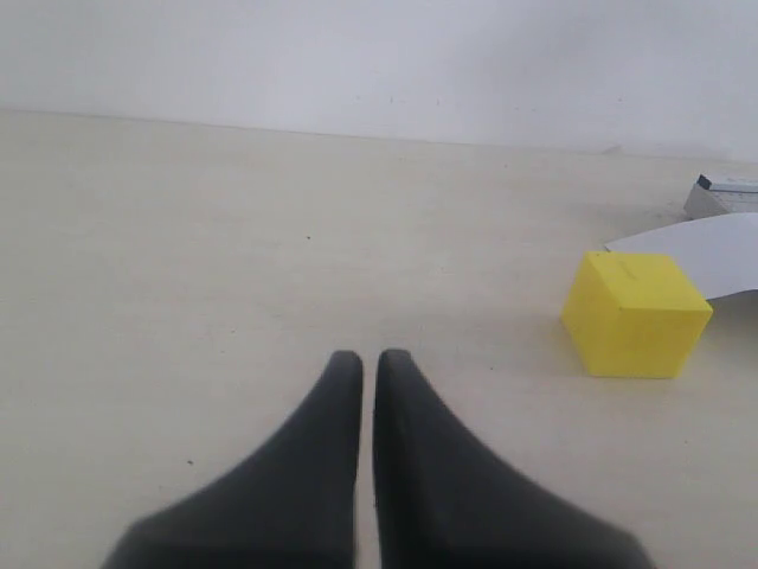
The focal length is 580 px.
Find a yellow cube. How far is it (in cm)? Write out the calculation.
Location: (635, 317)
Edges: (634, 376), (639, 254)
Size in pixels = √((639 - 634)² + (376 - 254)²) = 122 px
Real size ≈ 8.2 cm
Depth = focal length · real size / size in pixels = 580 · 8.2 / 122 = 39.0 cm
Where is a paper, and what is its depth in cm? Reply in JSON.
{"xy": [714, 249], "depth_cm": 47.8}
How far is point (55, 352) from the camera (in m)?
0.359
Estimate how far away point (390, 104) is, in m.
0.678
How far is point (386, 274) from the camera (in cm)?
46.0
